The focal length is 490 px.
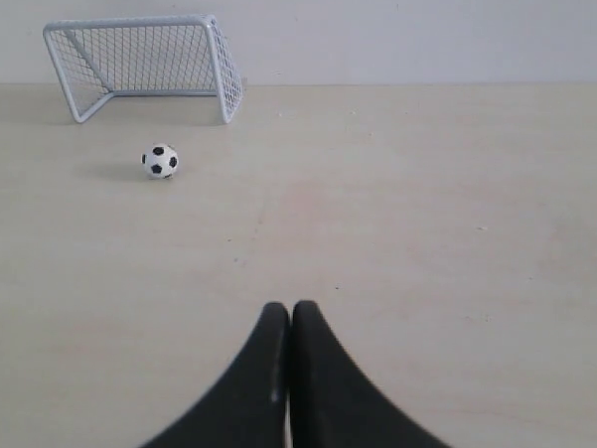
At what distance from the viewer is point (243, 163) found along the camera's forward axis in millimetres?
518

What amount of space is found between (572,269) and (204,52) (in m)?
0.509

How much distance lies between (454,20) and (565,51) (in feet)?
0.459

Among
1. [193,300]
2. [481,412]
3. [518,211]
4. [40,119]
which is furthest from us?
[40,119]

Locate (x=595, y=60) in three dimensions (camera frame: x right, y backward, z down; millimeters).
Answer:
(360, -596, -199)

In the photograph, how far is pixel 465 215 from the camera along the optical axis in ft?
1.390

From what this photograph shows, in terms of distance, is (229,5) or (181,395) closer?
(181,395)

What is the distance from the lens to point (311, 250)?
401mm

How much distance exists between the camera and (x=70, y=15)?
2.232ft

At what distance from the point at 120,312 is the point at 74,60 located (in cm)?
43.5

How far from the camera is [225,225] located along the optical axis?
1.423 feet

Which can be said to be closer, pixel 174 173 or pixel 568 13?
pixel 174 173

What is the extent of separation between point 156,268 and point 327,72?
15.46 inches

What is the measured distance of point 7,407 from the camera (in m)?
0.306

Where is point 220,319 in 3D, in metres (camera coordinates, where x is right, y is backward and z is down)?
(-0.056, -0.349, 0.067)

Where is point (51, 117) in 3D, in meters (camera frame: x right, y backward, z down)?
(-0.332, -0.657, -0.143)

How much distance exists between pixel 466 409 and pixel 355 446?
9.81 inches

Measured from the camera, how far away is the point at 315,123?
585mm

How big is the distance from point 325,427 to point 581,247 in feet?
1.241

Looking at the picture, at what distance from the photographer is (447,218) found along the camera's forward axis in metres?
0.423

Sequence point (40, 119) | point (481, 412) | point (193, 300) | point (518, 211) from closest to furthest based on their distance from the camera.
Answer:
1. point (481, 412)
2. point (193, 300)
3. point (518, 211)
4. point (40, 119)

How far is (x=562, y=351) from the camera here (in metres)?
0.310
